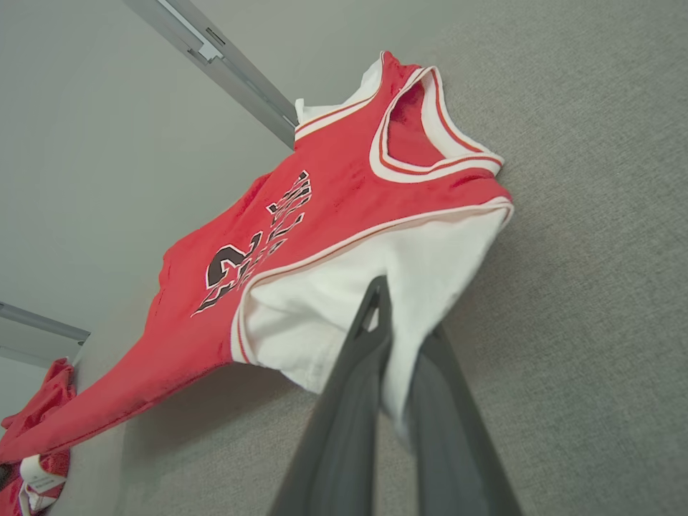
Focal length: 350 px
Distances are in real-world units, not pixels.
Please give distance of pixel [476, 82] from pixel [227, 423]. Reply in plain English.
I get 329 mm.

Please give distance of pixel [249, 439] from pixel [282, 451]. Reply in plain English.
I get 34 mm.

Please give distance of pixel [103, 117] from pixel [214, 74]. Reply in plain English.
I get 238 mm.

